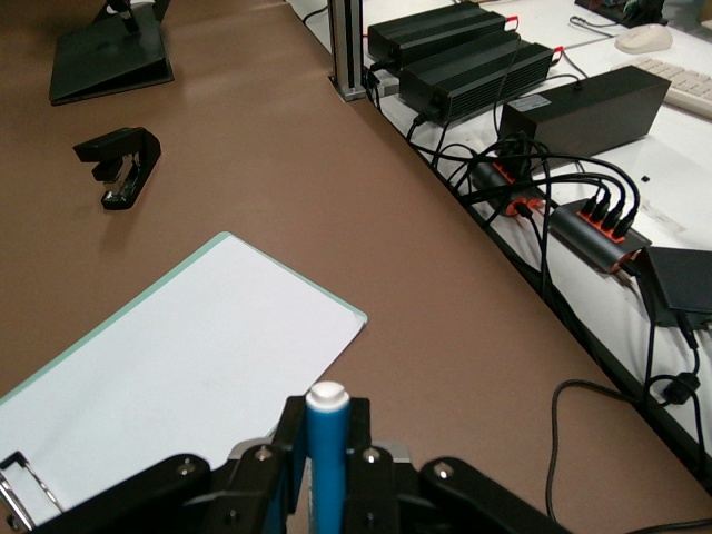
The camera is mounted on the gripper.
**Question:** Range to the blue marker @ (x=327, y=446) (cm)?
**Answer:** The blue marker @ (x=327, y=446) sits about 14 cm away.

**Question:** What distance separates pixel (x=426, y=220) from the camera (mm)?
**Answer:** 528 mm, roughly.

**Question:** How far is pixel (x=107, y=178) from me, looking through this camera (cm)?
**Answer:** I'd estimate 54 cm.

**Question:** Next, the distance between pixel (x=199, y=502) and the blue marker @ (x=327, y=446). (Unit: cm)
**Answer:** Roughly 4 cm.

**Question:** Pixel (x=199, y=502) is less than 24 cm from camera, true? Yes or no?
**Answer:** yes

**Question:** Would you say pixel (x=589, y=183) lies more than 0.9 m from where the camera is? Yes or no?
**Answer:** no

